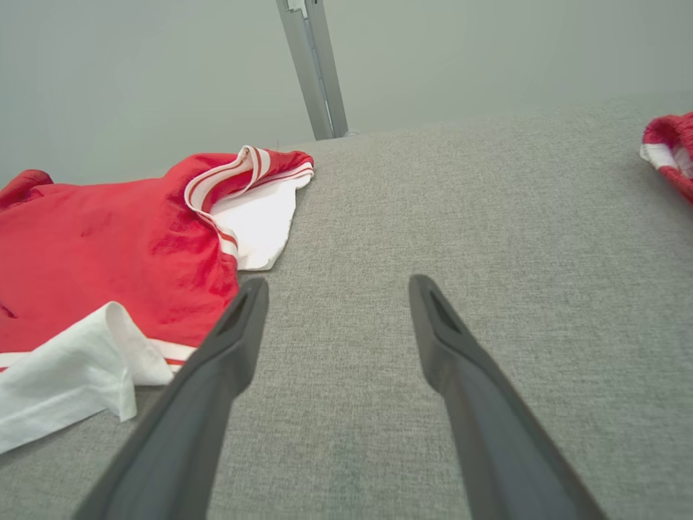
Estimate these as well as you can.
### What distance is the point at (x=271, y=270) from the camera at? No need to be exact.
23 cm.

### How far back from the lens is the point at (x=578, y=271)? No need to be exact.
19 cm.

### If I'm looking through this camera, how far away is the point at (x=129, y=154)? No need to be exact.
81 cm.

